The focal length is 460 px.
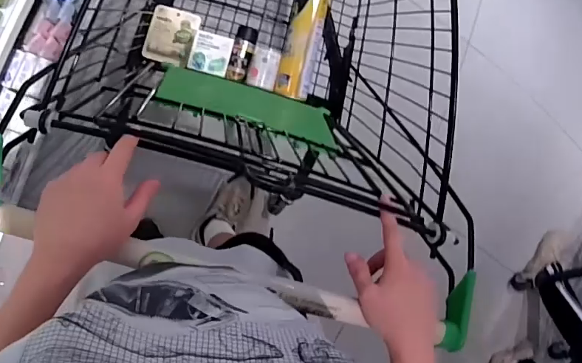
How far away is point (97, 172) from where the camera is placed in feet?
1.155

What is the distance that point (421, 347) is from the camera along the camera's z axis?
402mm

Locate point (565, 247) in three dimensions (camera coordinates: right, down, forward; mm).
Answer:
(1231, 219, 1709)

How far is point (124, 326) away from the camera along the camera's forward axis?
24.9cm

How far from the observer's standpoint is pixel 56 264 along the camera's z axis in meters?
0.319

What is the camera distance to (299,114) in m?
0.714

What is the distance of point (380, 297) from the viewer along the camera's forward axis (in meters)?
0.414

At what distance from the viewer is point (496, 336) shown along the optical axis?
1685mm

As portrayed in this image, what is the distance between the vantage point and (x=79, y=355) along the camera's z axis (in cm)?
20.9

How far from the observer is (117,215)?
0.349 metres
